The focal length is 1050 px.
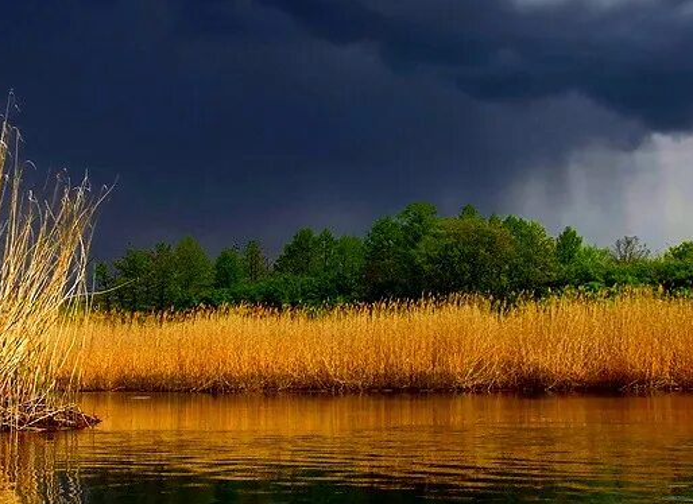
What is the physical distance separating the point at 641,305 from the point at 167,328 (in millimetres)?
7660

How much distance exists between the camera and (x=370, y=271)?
108ft

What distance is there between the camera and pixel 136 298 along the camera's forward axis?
113ft

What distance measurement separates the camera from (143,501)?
464cm

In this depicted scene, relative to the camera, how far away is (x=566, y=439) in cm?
736

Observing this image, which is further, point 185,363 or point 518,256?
point 518,256

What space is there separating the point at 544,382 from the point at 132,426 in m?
7.68

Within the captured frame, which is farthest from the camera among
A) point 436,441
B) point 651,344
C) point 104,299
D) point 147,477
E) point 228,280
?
point 228,280

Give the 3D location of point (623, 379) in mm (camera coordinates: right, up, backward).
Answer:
(3927, -1798, -15166)

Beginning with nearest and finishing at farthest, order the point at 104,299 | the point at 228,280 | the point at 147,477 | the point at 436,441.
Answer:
the point at 147,477 < the point at 436,441 < the point at 104,299 < the point at 228,280

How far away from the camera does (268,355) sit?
16311 millimetres

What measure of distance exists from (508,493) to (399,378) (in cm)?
1088

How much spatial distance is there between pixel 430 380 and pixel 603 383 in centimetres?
246

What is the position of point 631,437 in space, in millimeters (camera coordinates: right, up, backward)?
(1994, -1293, -7507)

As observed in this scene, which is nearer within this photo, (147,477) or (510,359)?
(147,477)

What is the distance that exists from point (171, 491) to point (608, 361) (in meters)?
11.1

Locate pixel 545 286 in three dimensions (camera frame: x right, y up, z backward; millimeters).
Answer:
(5334, -907, -28510)

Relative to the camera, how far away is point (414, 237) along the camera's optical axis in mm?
34990

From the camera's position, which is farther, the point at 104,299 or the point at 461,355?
the point at 104,299

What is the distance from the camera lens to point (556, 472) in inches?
218

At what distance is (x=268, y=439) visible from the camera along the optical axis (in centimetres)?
771

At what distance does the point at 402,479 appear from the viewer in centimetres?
535

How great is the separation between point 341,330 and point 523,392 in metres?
3.04
